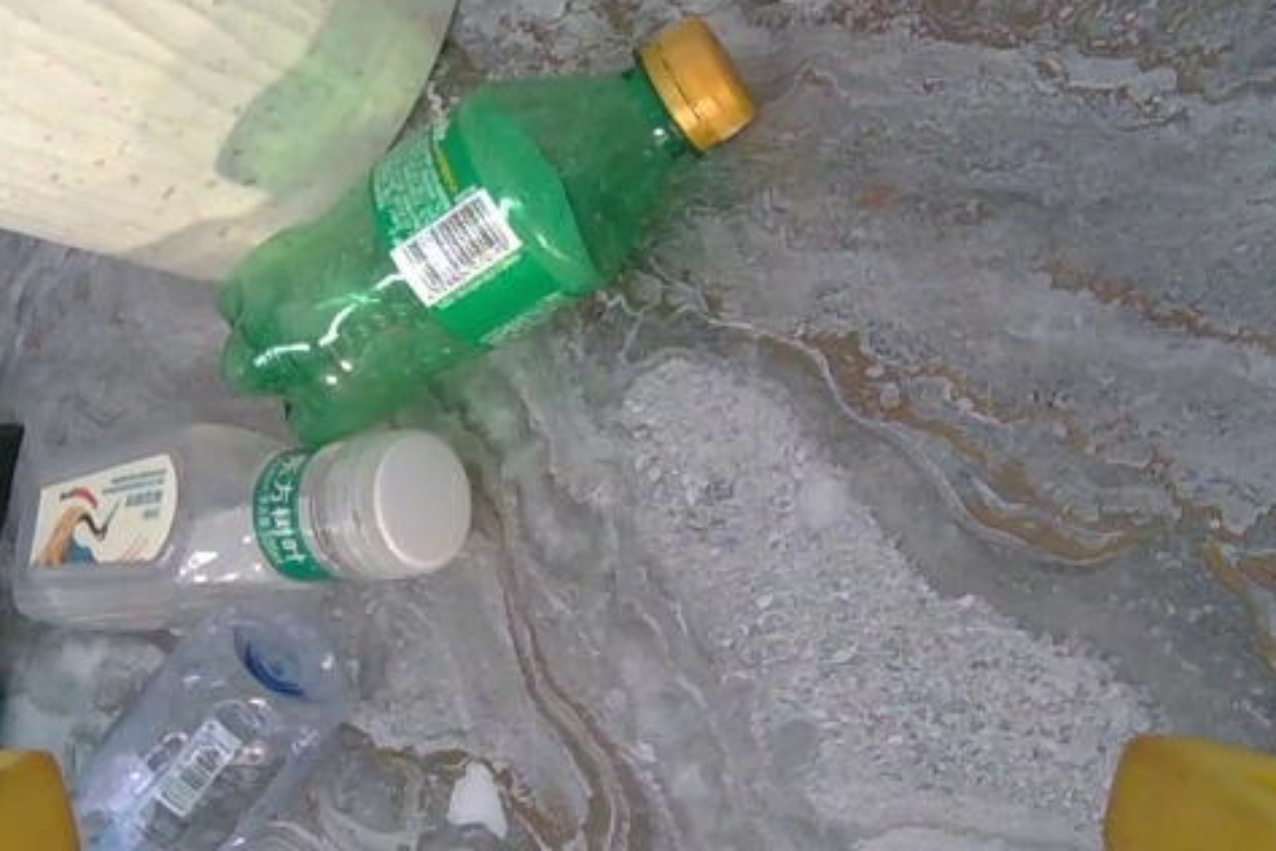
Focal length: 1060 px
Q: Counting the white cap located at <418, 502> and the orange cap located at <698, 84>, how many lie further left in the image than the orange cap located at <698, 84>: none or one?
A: One.
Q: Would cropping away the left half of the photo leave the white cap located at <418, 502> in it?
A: No.
